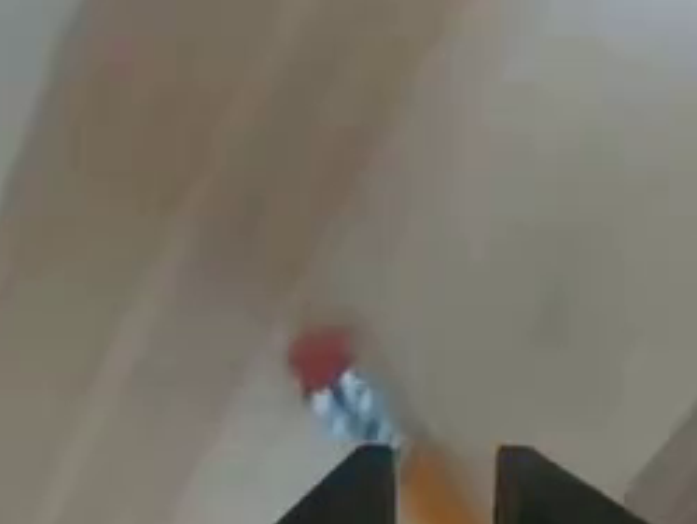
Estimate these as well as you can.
1. Which is more close to camera, the surface at column 398, row 427 or the surface at column 141, row 4?
the surface at column 141, row 4
2. What is the Euclidean distance between the surface at column 362, row 466 and the surface at column 99, row 351?
1.6 inches
3. Give the depth of the surface at column 379, row 23 relative to the camera.
3.9 inches
4. Looking at this photo, what's the depth of the surface at column 426, row 497?
4.8 inches
